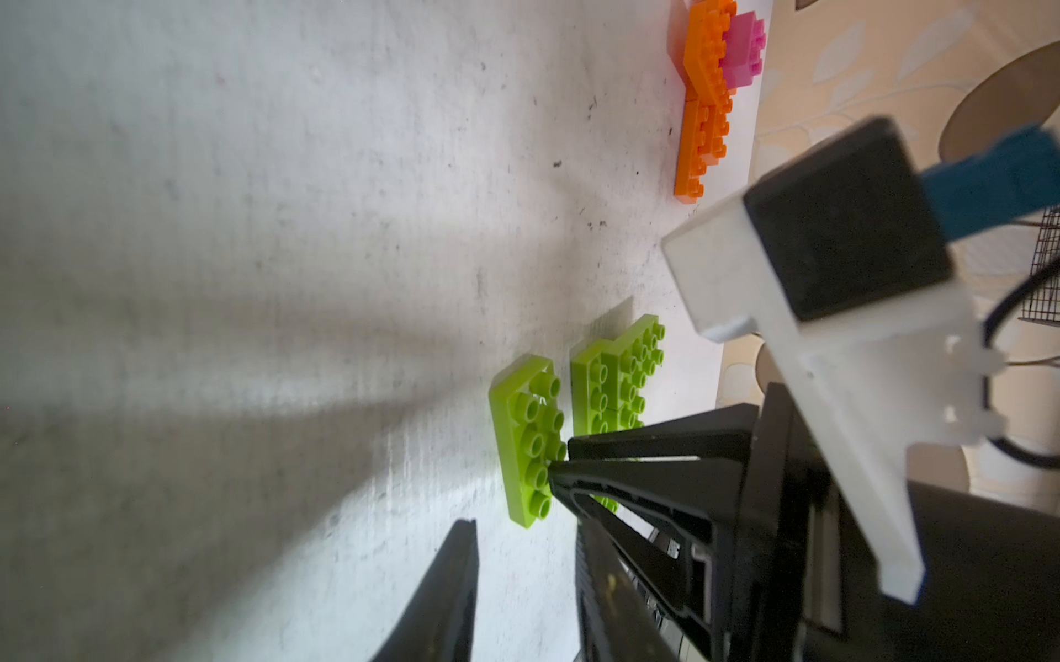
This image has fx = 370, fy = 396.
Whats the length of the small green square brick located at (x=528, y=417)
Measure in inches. 3 in
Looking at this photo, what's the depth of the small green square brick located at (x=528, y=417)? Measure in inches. 6 in
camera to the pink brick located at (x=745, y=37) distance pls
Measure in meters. 0.25 m
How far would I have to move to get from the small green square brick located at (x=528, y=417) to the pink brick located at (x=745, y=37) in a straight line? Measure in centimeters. 28 cm
